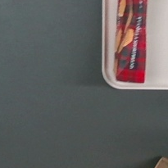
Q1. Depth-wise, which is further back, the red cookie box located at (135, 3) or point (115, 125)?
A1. point (115, 125)

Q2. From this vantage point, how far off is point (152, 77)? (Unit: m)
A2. 0.541 meters

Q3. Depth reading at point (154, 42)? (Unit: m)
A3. 0.528 meters

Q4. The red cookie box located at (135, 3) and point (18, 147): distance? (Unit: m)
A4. 0.338 meters

